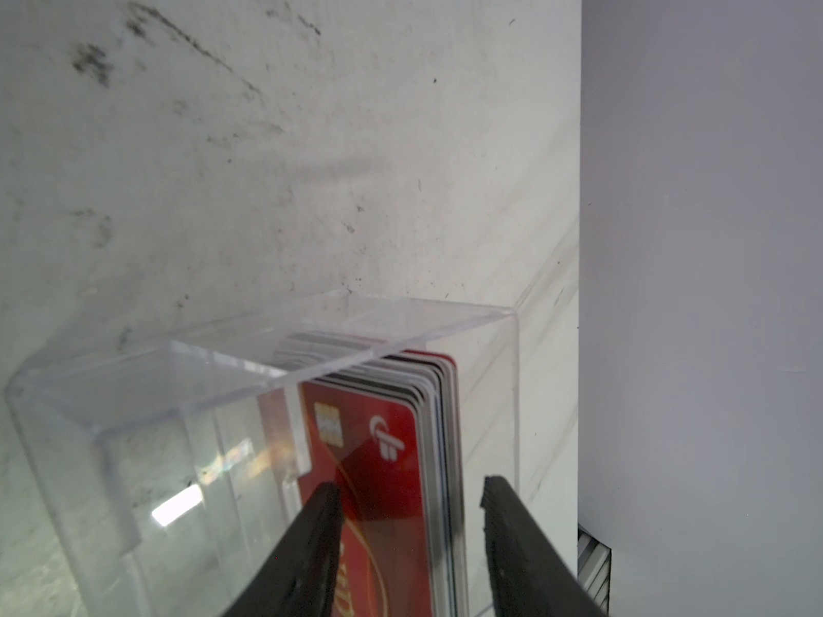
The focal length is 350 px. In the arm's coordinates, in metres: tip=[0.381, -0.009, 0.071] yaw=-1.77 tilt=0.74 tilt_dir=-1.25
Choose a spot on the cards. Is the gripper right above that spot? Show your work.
Cards: at (380, 453)
Where the gripper would land: (410, 500)
Gap right in the picture ≈ -0.008 m
Gap up in the picture ≈ 0.013 m
Picture right, in the arm's axes = (cos(yaw), sin(yaw)) = (cos(-1.77), sin(-1.77)) = (-0.198, -0.980)
Picture up, in the arm's axes = (-sin(yaw), cos(yaw)) = (0.980, -0.198)
Move = gap right * picture right + gap up * picture up = -0.008 * (-0.198, -0.980) + 0.013 * (0.980, -0.198) = (0.014, 0.005) m
Target = tip + move = (0.381, -0.009) + (0.014, 0.005) = (0.395, -0.004) m
Length of the move = sqrt(0.014^2 + 0.005^2) = 0.015 m
Lined up (within 0.02 m)? 0.015 < 0.02, so yes
